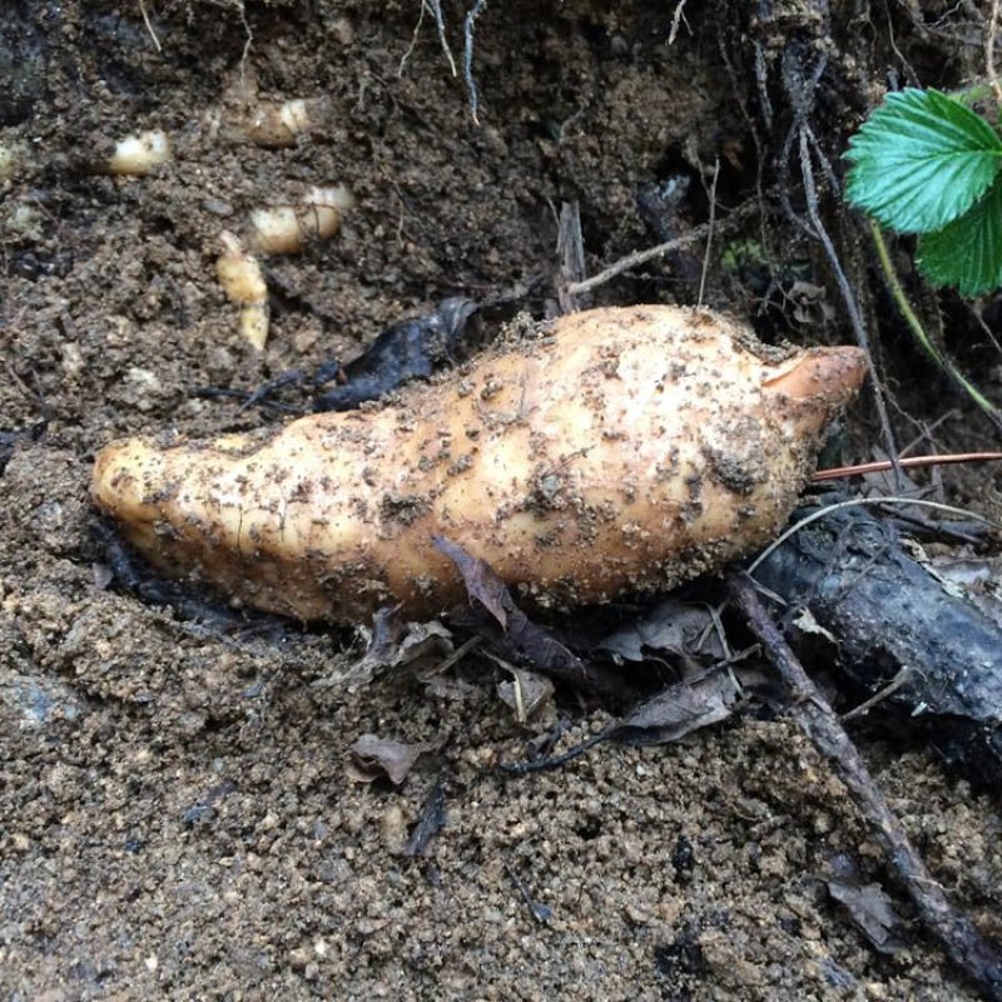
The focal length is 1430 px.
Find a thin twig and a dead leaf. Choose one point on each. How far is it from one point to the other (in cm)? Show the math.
Thin twig: pixel (846, 294), depth ≈ 28.4 cm
Dead leaf: pixel (526, 631), depth ≈ 26.4 cm
Difference across the image ≈ 9.1 cm
Depth difference = 28.4 - 26.4 = 2.0 cm
Distance = sqrt(difference across the image^2 + depth difference^2) = sqrt(9.1^2 + 2.0^2) = 9.3 cm
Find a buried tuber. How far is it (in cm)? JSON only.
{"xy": [500, 475], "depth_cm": 26.2}
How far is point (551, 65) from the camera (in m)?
0.313
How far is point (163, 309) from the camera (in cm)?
30.9
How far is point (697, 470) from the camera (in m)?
0.255
